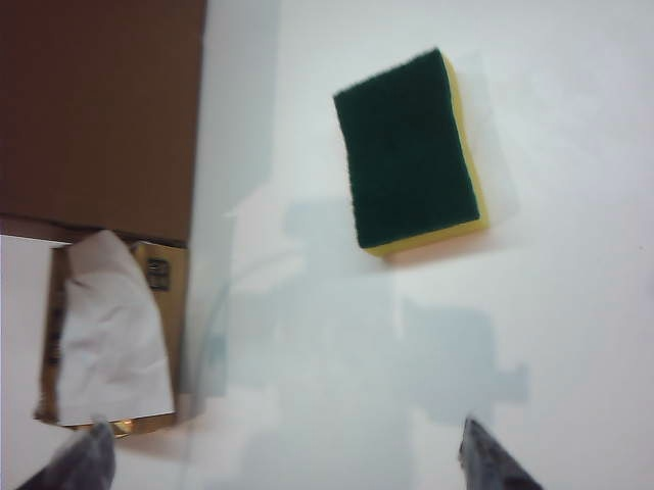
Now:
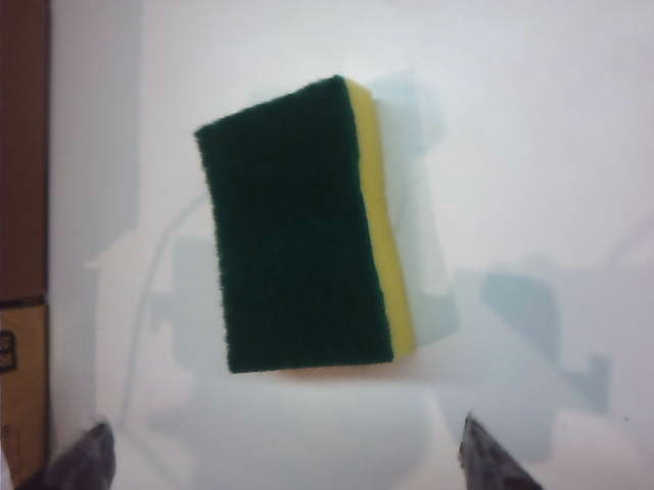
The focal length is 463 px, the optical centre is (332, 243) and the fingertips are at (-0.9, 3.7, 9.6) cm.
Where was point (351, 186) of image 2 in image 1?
[447, 112]
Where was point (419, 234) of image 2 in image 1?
[489, 153]
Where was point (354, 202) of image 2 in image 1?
[448, 122]
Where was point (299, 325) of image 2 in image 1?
[410, 206]
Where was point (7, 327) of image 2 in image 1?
[164, 257]
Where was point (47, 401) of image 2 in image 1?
[183, 322]
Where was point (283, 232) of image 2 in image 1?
[397, 149]
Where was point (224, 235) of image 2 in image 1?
[353, 159]
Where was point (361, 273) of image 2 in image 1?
[454, 165]
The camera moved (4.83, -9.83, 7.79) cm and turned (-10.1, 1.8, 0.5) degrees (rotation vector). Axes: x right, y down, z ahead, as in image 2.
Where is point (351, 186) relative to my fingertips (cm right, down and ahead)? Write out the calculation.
In image 1: (447, 112)
Lens distortion: small
With the camera's turn undone = (447, 112) rotated by (10.1, -1.8, -0.5) degrees = (437, 19)
Parallax in y = 19 - 186 = -167 px
Pixels from centre = 19 - 243 = -224 px
Depth = (focal length * move down - pixels from centre * move ahead) / parallax = (463 * (-9.83) - (-224) * 7.79) / (-167) = (-4551.29 - (-1744.96)) / (-167) = -2806.33 / (-167) = 16.8 cm
Right of the camera = (x - centre x) * depth / focal length = (351 - 332) * 16.8 / 463 = 0.7 cm
Down from the camera = (y - centre y) * depth / focal length = (186 - 243) * 16.8 / 463 = -2.1 cm
From the fingertips = (right, down, depth) - fingertips = (0.7, -2.1, 16.8) - (-0.9, 3.7, 9.6) = (1.6, -5.8, 7.2) cm
Between the fingers? no
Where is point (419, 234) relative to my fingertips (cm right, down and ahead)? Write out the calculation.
In image 1: (489, 153)
Lens distortion: small
With the camera's turn undone = (489, 153) rotated by (10.1, -1.8, -0.5) degrees = (479, 64)
Parallax in y = 64 - 234 = -170 px
Pixels from centre = 64 - 243 = -179 px
Depth = (focal length * move down - pixels from centre * move ahead) / parallax = (463 * (-9.83) - (-179) * 7.79) / (-170) = (-4551.29 - (-1394.41)) / (-170) = -3156.88 / (-170) = 18.6 cm
Right of the camera = (x - centre x) * depth / focal length = (419 - 332) * 18.6 / 463 = 3.5 cm
Down from the camera = (y - centre y) * depth / focal length = (234 - 243) * 18.6 / 463 = -0.4 cm
From the fingertips = (right, down, depth) - fingertips = (3.5, -0.4, 18.6) - (-0.9, 3.7, 9.6) = (4.4, -4.1, 9.0) cm
Between the fingers? no
